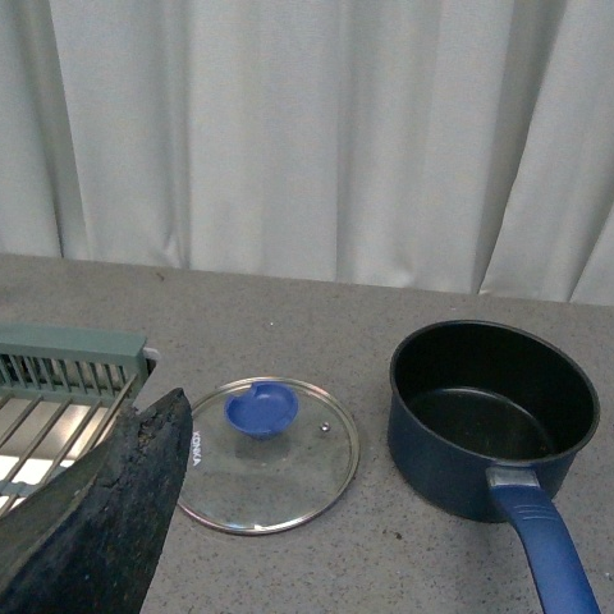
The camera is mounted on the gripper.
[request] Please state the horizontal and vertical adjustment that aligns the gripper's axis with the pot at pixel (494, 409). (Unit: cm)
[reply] 13 right, 27 down
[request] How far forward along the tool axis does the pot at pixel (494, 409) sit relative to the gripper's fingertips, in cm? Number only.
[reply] 31
